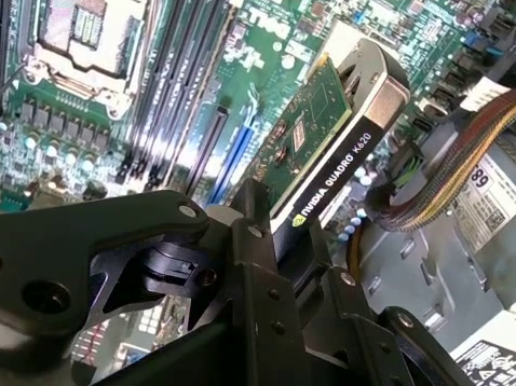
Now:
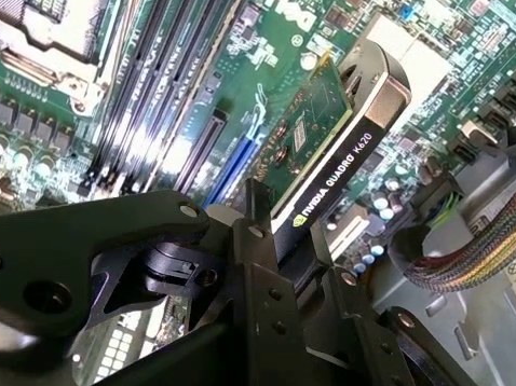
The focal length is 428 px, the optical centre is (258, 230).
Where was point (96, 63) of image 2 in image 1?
[125, 77]
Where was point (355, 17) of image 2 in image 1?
[320, 25]
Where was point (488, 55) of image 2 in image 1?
[430, 44]
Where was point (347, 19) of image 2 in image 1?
[313, 27]
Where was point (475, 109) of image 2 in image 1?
[427, 88]
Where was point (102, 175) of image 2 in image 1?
[133, 166]
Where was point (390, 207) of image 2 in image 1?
[367, 174]
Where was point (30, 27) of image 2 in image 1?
[74, 55]
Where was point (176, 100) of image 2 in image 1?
[187, 101]
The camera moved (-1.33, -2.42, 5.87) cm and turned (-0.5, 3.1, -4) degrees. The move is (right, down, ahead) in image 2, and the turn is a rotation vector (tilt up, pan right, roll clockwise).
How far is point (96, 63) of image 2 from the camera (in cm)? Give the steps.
In image 1: (125, 77)
Lens distortion: small
Corrected for the turn = (125, 77) rotated by (0.5, -3.1, 4) degrees = (110, 60)
Shift in x = 110 − 96 = 14 px
Pixels from centre = 110 − 258 = -148 px
Depth = (focal length × move right − pixels from centre × move ahead) ÷ shift = (428 × (-1.33) − (-148) × 5.87) ÷ 14 = (-569.24 − (-868.76)) ÷ 14 = 299.52 ÷ 14 = 21.4 cm
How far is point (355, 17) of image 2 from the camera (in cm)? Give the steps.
In image 1: (320, 25)
Lens distortion: small
Corrected for the turn = (320, 25) rotated by (0.5, -3.1, 4) degrees = (311, 26)
Shift in x = 311 − 355 = -44 px
Pixels from centre = 311 − 258 = 53 px
Depth = (focal length × move right − pixels from centre × move ahead) ÷ shift = (428 × (-1.33) − 53 × 5.87) ÷ (-44) = (-569.24 − 311.11) ÷ (-44) = -880.35 ÷ (-44) = 20.0 cm
